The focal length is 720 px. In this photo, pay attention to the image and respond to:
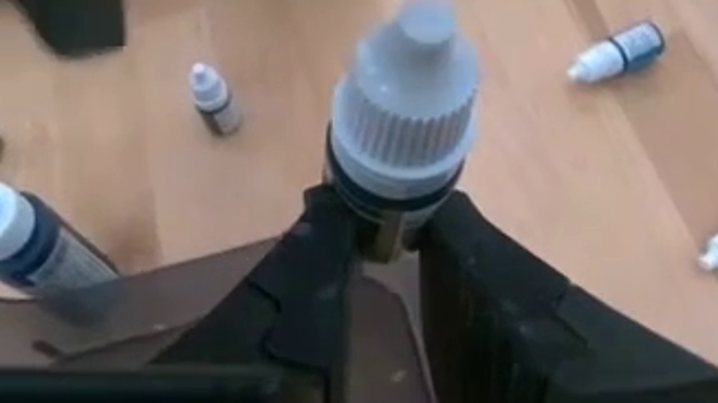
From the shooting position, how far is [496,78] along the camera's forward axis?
36.9cm

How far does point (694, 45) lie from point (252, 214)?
24.0 centimetres

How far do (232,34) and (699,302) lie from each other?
0.884 ft

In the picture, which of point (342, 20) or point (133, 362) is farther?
point (342, 20)

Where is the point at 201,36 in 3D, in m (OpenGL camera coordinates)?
(-0.091, 0.095, -0.400)

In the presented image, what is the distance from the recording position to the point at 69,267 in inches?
11.51

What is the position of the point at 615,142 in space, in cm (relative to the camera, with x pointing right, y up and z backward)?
(12.3, 2.9, -34.8)

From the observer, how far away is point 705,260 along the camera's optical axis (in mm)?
312

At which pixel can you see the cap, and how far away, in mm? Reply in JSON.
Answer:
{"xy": [406, 113], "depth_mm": 81}

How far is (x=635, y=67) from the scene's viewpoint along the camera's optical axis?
353 millimetres

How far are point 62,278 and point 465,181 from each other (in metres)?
0.187

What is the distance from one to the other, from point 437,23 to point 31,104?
0.374m

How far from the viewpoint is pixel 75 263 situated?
0.295m

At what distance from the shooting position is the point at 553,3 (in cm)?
38.4

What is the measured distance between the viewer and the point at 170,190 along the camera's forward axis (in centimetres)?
36.3

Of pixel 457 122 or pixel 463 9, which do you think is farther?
pixel 463 9

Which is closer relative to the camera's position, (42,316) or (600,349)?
(600,349)

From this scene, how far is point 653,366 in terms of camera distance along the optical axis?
0.064m
